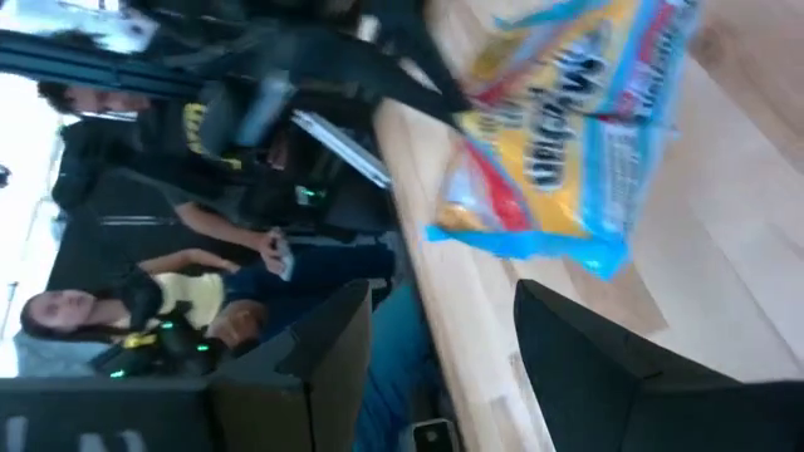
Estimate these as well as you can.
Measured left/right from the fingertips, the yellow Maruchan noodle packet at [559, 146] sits 4.8 cm to the right.
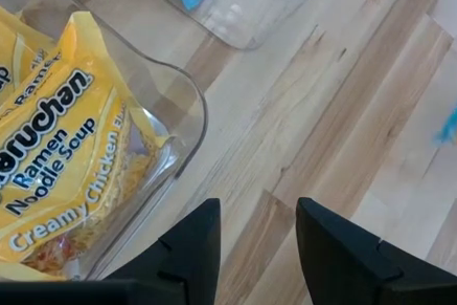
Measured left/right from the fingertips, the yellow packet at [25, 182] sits 11.2 cm to the left.
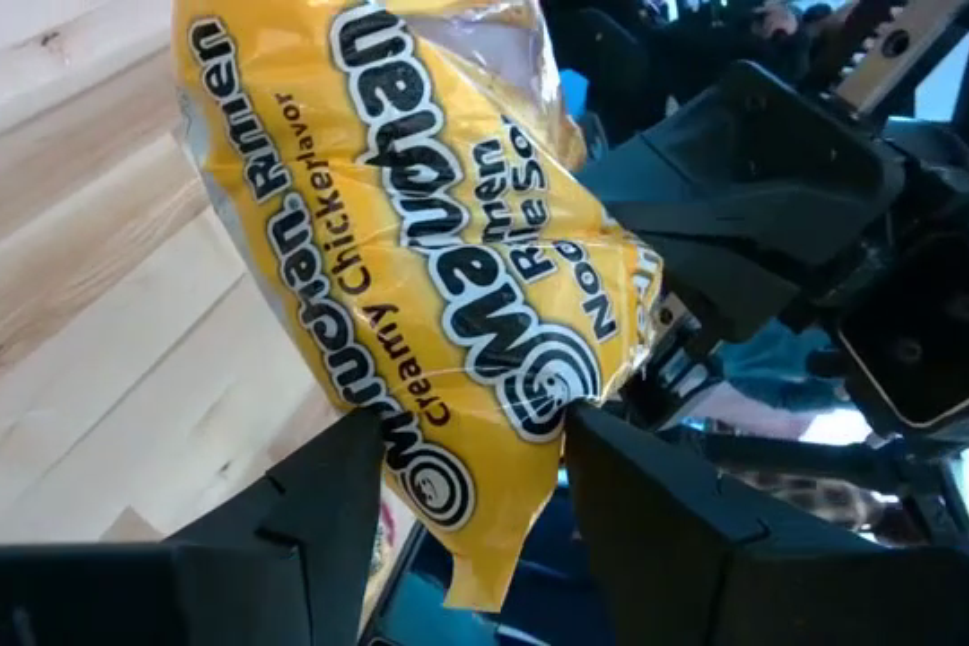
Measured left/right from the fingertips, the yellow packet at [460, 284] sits 0.3 cm to the left.
